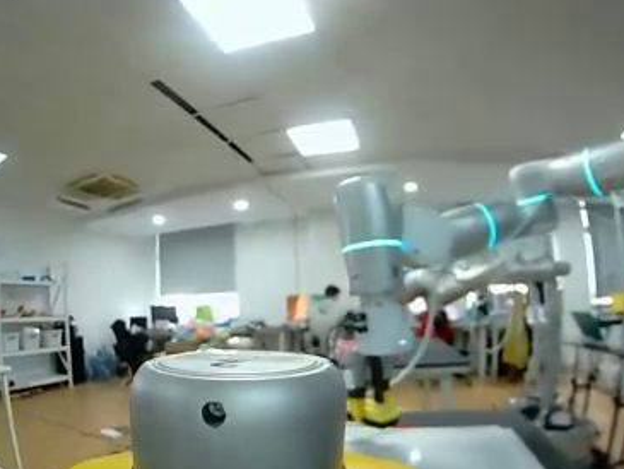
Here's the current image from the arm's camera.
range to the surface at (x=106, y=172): 3.6 m.
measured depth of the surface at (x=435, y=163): 4.2 m.
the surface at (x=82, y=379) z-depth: 4.1 m.
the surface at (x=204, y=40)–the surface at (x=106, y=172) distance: 2.3 m.
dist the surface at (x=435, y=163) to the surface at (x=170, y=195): 3.4 m.
